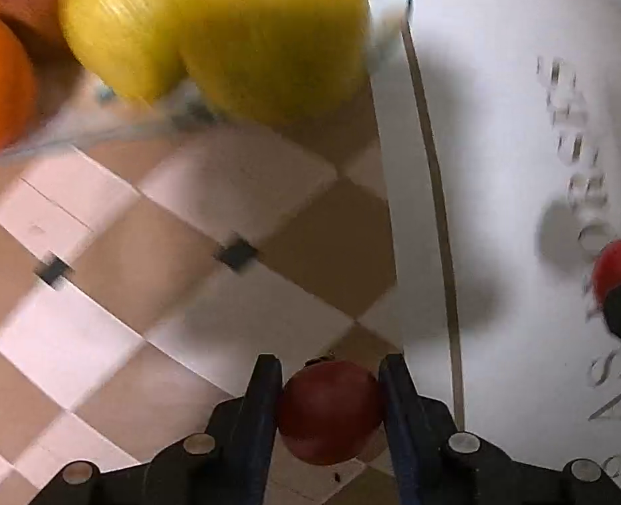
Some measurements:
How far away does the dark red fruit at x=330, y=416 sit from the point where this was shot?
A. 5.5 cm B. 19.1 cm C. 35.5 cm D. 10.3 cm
D.

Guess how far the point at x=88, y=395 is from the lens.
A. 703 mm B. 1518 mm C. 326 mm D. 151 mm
D.

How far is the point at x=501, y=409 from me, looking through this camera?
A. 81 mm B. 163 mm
B.

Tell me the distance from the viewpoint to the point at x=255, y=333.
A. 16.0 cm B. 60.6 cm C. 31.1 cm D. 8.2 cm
A.

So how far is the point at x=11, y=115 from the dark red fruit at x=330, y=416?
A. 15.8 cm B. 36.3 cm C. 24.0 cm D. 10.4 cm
A.

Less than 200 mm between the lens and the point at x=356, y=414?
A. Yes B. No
A.

